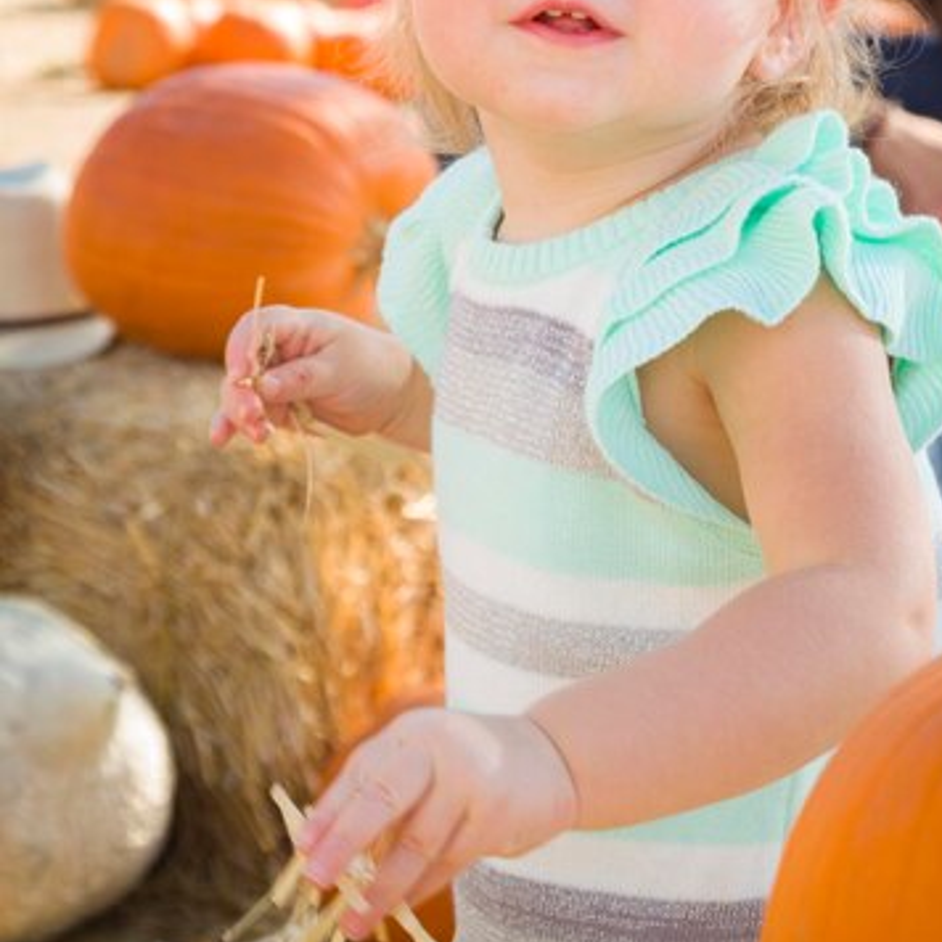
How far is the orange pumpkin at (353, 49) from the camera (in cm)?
619.9
